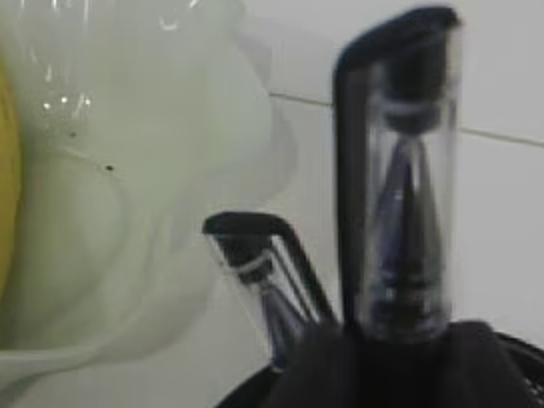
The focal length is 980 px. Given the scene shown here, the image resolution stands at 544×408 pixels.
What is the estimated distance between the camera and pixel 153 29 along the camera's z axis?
37.7 cm

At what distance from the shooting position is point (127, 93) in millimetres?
390

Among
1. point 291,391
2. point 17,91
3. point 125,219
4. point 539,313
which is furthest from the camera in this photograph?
point 17,91

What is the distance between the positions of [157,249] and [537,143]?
13.8cm

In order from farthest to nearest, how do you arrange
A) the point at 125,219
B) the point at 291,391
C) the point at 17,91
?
the point at 17,91 → the point at 125,219 → the point at 291,391

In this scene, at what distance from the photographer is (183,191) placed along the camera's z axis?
0.351 meters

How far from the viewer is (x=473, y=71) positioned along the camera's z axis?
0.378 metres

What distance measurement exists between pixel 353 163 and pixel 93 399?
230 mm

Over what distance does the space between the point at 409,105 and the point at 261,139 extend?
0.215m

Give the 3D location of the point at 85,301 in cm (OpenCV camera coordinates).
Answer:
(-6.1, 3.2, 34.1)

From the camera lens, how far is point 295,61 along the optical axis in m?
0.410

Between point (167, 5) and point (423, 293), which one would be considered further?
point (167, 5)

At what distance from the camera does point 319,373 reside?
0.103m

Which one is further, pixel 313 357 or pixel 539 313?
pixel 539 313

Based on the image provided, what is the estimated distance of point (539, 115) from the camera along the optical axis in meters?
0.352

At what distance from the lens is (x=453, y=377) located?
0.101 meters

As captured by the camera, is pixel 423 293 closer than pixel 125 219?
Yes

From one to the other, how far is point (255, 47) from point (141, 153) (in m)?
0.076

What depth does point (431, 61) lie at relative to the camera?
0.096 m

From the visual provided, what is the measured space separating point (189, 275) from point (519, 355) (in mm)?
182

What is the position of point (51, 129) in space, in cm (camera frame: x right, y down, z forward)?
(-8.6, -3.0, 40.3)

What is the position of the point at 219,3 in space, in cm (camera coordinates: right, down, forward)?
(-1.9, -7.3, 35.8)

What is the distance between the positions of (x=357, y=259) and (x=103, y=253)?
25.6 centimetres
